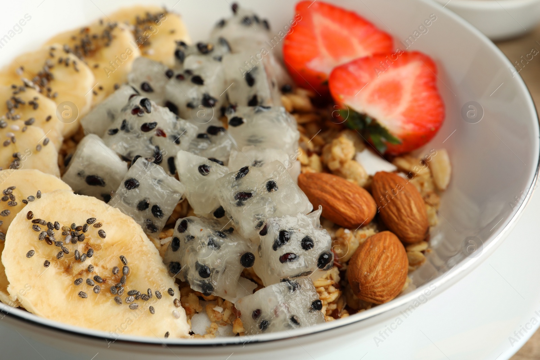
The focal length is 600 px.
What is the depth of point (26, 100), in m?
0.159
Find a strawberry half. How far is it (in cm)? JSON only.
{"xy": [390, 99], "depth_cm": 17.1}
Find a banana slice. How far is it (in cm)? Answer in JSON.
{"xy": [102, 53], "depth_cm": 17.7}
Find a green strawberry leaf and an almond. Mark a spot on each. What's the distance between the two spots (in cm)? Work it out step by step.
Green strawberry leaf: at (369, 129), depth ~ 17.2 cm
Almond: at (339, 199), depth ~ 15.2 cm
Offset in the image plane ~ 2.3 cm
Depth offset = 17.2 - 15.2 = 2.0 cm
Distance = sqrt(offset in the image plane**2 + depth offset**2) = sqrt(2.3**2 + 2.0**2) = 3.0 cm
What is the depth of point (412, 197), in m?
0.156
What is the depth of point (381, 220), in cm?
15.8
